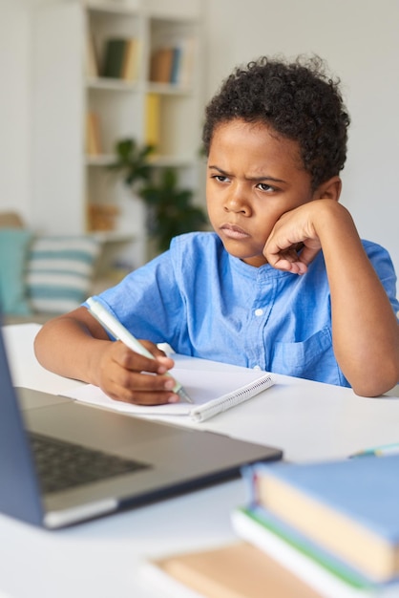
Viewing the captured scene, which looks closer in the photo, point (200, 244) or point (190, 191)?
point (200, 244)

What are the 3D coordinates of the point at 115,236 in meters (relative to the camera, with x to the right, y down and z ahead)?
(-0.43, -0.32, 4.65)

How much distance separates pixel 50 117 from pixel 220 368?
11.1 ft

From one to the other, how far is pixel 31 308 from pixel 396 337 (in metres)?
2.89

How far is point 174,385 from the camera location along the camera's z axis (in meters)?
1.08

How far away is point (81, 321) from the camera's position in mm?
1461

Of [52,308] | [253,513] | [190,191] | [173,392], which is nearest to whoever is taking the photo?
[253,513]

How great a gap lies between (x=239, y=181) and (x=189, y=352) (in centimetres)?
36

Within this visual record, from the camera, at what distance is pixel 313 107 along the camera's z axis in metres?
1.51

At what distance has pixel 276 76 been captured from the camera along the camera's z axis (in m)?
1.52

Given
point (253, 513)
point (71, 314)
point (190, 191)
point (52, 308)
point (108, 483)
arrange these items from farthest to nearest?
point (190, 191)
point (52, 308)
point (71, 314)
point (108, 483)
point (253, 513)

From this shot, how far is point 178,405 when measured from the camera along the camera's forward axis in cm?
108

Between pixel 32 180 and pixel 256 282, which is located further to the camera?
pixel 32 180

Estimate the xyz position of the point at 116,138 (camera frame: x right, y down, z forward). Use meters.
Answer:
(-0.44, -0.86, 4.80)

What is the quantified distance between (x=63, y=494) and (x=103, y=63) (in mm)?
4250

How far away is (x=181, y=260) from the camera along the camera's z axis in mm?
1603

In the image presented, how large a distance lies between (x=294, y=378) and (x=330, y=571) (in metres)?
0.74

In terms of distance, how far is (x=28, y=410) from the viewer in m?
1.00

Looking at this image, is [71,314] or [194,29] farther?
[194,29]

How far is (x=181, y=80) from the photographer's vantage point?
16.0 ft

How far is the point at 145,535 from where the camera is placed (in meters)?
0.68

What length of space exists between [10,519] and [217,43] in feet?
15.0

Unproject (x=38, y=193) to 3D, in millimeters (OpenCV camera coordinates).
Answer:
(-821, -538, 4590)
